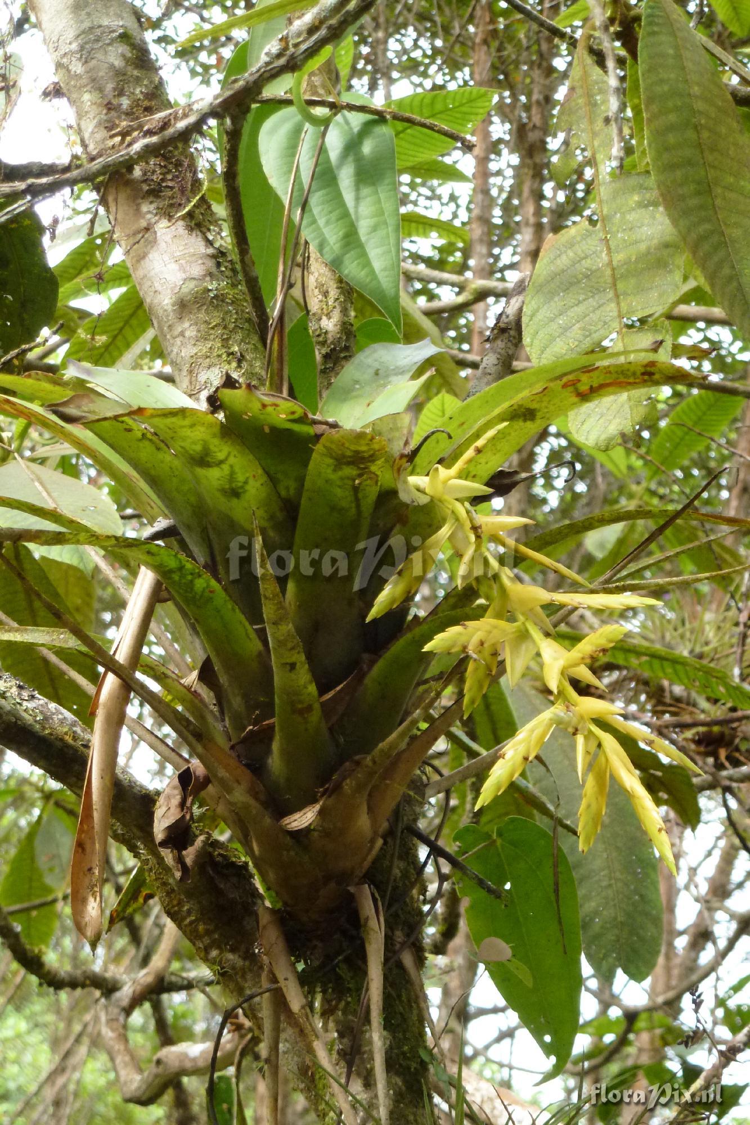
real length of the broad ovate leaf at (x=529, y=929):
19.1 cm
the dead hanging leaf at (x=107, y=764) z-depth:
71.4 cm
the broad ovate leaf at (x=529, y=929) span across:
8.0 cm
